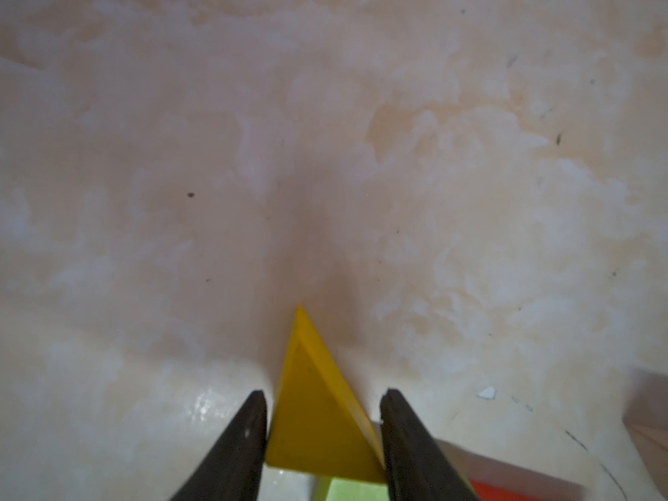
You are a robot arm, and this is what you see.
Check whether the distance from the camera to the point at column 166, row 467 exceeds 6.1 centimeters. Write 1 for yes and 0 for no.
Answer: 1
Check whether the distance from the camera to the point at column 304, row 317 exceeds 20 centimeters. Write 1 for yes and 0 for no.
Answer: 0
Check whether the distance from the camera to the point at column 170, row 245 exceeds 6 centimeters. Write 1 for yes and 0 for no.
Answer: 1
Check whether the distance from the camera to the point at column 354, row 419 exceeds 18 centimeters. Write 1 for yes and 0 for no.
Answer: 0
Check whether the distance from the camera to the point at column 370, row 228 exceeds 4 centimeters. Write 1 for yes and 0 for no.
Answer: 1
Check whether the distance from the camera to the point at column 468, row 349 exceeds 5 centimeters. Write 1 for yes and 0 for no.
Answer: 1
